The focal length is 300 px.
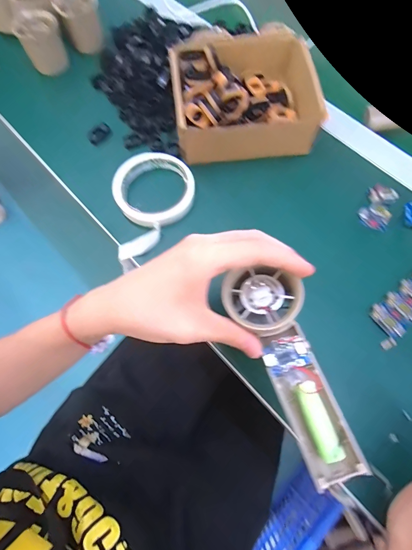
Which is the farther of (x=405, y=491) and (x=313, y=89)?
(x=313, y=89)

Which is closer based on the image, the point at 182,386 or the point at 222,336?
the point at 222,336

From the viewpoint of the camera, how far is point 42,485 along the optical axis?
0.333 m

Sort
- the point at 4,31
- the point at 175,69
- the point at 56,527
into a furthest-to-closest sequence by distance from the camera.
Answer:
the point at 4,31
the point at 175,69
the point at 56,527

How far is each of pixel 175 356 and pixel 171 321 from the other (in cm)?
20.5

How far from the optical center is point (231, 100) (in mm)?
377

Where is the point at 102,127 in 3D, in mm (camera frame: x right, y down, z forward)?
(-134, -192, 394)

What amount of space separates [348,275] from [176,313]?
0.814ft

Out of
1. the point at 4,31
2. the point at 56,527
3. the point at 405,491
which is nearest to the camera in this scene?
the point at 405,491

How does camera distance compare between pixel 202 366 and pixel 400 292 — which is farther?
pixel 202 366

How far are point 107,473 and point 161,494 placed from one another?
6.9 centimetres

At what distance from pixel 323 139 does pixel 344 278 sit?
0.169 m

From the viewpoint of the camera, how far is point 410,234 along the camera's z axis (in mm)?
340

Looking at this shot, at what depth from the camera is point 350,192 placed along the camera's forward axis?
1.220ft

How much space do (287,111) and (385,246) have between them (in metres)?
0.211

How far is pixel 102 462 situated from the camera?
0.368 meters

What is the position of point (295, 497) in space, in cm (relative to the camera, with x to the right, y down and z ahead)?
(22.5, 55.8, 75.9)

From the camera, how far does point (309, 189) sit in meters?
0.386

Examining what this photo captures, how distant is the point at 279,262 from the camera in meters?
0.211

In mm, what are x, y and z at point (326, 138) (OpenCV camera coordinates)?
(145, -164, 365)

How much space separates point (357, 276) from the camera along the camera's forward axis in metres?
0.361

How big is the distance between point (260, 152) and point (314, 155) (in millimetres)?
67

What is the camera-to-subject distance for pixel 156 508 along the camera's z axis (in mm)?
348
